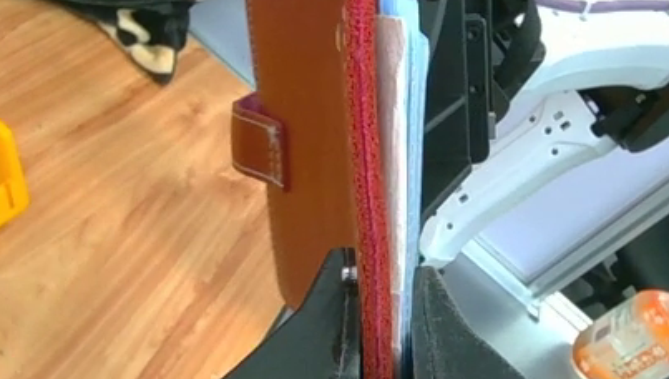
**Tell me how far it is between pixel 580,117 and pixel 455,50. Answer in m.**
0.367 meters

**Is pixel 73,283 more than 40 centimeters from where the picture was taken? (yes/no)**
Yes

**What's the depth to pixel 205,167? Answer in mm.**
767 millimeters

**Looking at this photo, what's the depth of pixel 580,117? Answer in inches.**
21.9 inches

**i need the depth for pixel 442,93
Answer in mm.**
228 millimeters

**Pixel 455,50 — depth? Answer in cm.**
22.6 centimeters

